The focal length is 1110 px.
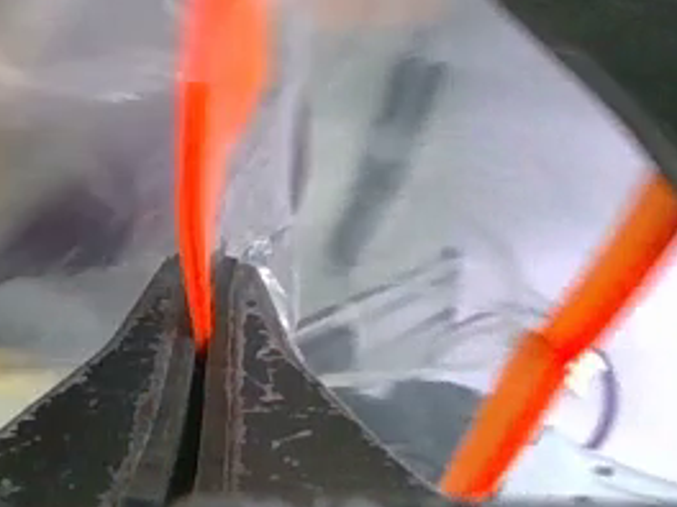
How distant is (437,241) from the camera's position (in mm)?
822

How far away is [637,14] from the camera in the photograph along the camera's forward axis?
147mm

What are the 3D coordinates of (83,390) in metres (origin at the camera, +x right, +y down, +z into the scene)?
(-0.022, 0.012, 0.096)

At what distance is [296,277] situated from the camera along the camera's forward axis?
64.5 cm

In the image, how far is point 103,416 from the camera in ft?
0.30

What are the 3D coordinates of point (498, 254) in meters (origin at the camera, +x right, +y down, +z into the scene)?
(0.123, -0.001, 0.875)

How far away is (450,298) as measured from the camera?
0.88 metres

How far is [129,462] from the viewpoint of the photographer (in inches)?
3.18

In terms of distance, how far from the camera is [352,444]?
0.284 ft

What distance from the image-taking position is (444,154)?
2.628ft

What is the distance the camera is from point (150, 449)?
8.4 centimetres
